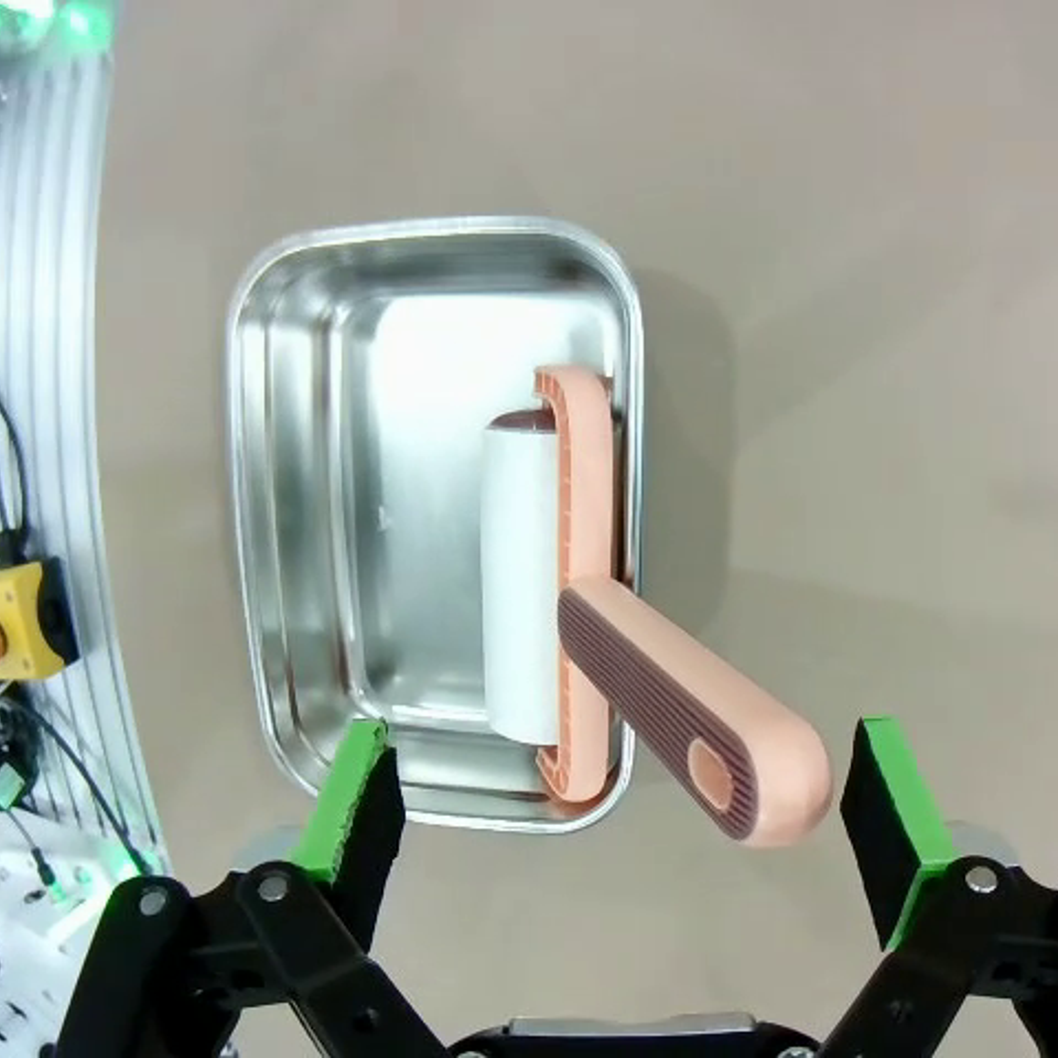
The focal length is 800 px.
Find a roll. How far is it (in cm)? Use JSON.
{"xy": [519, 439], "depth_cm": 22.7}
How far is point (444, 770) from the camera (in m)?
0.271
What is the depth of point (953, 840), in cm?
10.0
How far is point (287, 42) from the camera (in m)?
0.249
